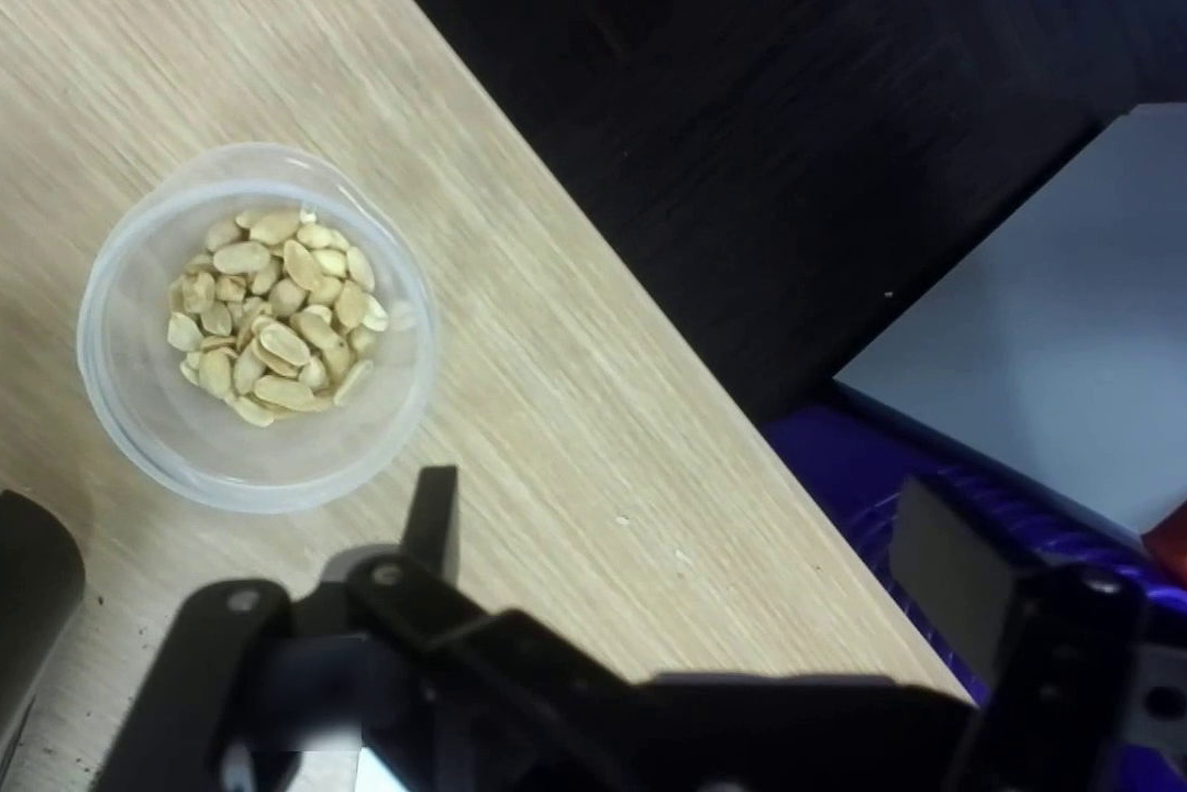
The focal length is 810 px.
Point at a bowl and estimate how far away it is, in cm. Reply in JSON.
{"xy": [247, 469], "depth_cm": 24.3}
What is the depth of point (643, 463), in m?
0.327
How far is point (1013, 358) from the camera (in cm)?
95.8
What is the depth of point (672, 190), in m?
1.089
